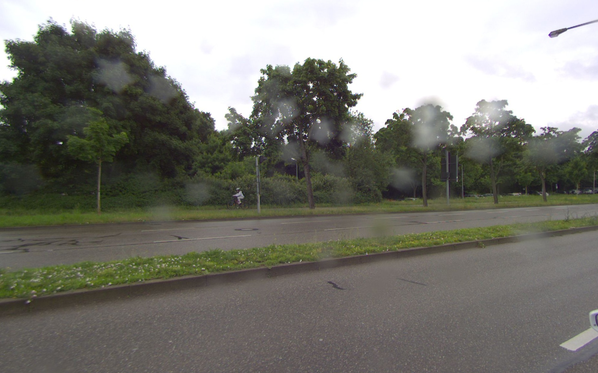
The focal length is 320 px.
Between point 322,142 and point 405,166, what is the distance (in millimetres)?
47208

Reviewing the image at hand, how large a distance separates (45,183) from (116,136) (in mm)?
9053

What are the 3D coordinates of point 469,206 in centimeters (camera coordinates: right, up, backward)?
(1569, -174, -2939)

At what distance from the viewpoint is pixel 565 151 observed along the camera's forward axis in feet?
129

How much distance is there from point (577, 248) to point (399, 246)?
4863 mm

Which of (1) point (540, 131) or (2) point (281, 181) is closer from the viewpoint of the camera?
(2) point (281, 181)

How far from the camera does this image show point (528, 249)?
25.3ft

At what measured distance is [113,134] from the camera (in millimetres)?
16118

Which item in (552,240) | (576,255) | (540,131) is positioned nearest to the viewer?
(576,255)

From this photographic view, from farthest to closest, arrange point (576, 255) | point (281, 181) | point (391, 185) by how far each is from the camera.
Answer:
point (391, 185) → point (281, 181) → point (576, 255)

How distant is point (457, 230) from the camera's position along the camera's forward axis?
9.22 m

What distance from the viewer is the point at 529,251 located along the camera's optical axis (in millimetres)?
7474

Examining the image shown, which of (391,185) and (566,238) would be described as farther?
(391,185)

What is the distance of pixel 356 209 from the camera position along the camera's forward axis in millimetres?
22431

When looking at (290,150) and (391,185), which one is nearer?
(290,150)

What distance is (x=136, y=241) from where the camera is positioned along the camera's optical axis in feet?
28.1

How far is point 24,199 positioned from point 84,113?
624cm

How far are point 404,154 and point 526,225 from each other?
17285 mm

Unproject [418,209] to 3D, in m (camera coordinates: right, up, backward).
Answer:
(9.55, -1.79, -25.56)

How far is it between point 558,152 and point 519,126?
12.4 m

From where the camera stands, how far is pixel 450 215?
18351 millimetres

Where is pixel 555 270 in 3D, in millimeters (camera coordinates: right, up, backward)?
(4613, -1466, -5755)

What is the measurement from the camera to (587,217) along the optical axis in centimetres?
1287
